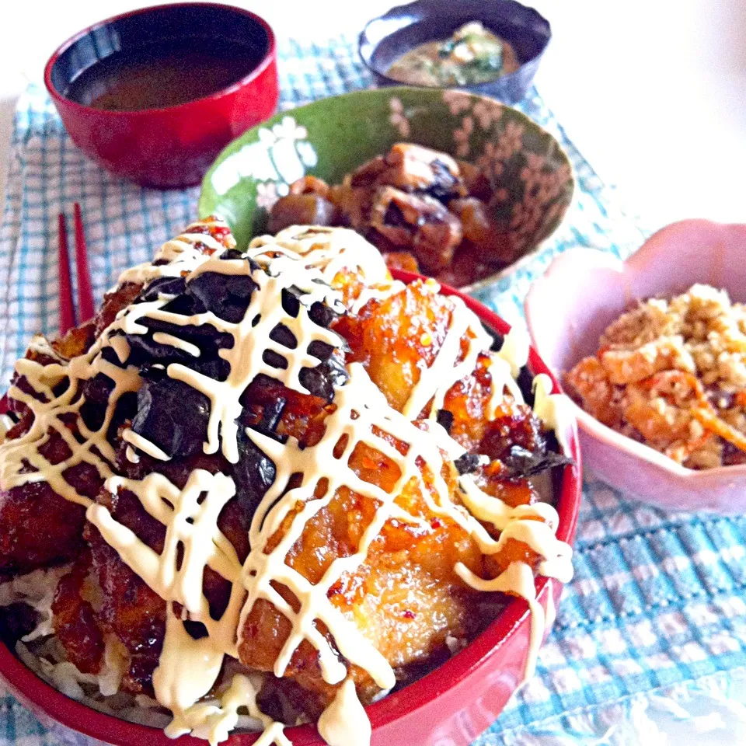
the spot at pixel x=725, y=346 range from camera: 15.8 in.
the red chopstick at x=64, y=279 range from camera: 18.2 in.
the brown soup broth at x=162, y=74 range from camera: 21.1 in.
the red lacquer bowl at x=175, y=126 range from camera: 19.3 in.
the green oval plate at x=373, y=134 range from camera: 20.4 in.
